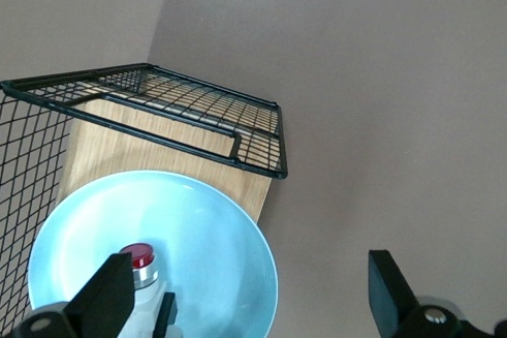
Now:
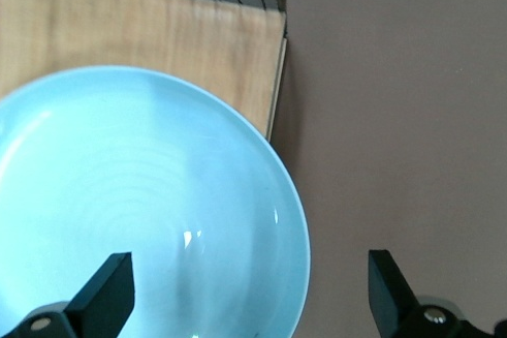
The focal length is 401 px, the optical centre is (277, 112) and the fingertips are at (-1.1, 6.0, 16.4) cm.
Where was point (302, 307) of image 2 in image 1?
[270, 324]
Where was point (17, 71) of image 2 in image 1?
[90, 166]
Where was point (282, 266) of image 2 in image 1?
[259, 301]
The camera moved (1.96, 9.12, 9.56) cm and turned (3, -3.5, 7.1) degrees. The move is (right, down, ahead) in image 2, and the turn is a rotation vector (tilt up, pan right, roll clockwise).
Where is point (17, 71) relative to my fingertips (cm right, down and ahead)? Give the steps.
Same point in image 1: (90, 166)
Lens distortion: small
With the camera's turn undone = (90, 166) rotated by (-3, 3.5, -7.1) degrees = (126, 207)
Disparity in y = 207 - 71 = 136 px
Pixels from centre = 207 - 112 = 95 px
Depth = (focal length × move down - pixels from centre × move ahead) / disparity = (401 × 9.12 - 95 × 9.56) / 136 = (3657.12 - 908.2) / 136 = 2748.92 / 136 = 20.2 cm
Right of the camera ≈ -13.3 cm
Down from the camera ≈ -2.1 cm
Offset = (right, down, depth) - fingertips = (-13.3, -2.1, 20.2) - (-1.1, 6.0, 16.4) = (-12.2, -8.1, 3.8) cm
Between the fingers? no
